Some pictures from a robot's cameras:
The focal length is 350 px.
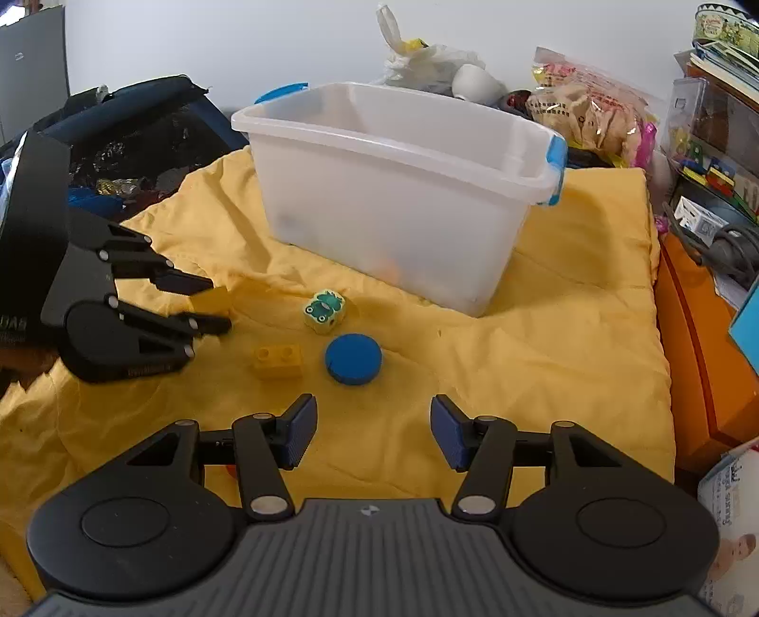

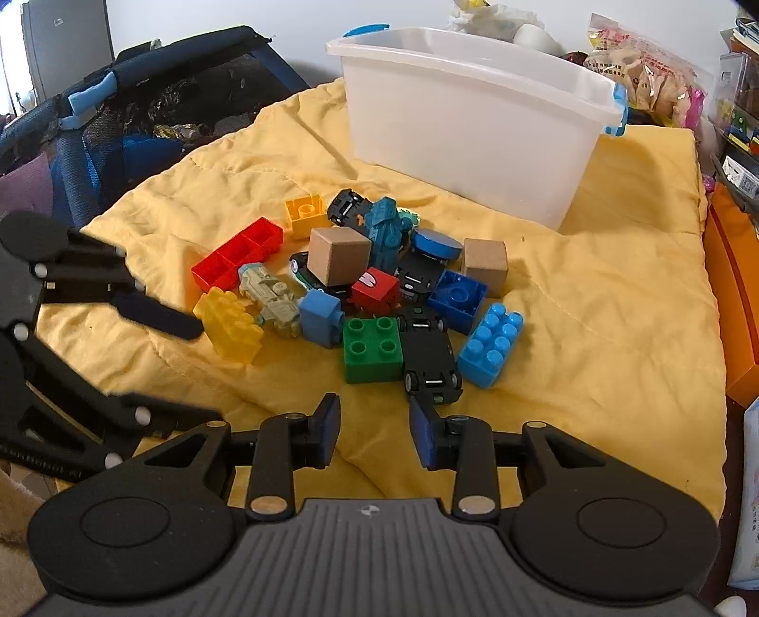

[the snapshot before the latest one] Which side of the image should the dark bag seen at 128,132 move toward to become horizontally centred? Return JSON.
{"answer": "right"}

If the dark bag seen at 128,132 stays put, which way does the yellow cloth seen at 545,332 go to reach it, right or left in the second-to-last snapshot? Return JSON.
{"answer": "left"}

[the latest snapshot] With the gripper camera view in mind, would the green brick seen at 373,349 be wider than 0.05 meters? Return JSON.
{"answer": false}

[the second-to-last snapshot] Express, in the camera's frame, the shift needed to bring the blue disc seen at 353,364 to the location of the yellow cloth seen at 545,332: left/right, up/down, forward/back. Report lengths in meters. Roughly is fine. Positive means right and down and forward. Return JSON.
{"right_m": 0.16, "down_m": -0.02, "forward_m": 0.04}

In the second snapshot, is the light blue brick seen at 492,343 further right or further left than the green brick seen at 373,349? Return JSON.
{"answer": "right"}

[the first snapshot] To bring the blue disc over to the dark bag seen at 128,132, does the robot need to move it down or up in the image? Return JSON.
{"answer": "up"}

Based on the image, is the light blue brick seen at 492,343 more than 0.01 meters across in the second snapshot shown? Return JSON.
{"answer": true}

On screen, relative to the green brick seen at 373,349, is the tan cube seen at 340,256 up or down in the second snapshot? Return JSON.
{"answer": "up"}

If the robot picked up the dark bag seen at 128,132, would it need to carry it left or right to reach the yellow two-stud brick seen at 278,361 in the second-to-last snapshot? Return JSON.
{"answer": "right"}

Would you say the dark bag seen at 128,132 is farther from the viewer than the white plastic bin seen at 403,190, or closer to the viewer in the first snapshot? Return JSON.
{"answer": "farther"}

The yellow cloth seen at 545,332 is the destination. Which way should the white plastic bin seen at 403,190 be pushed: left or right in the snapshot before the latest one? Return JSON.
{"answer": "right"}

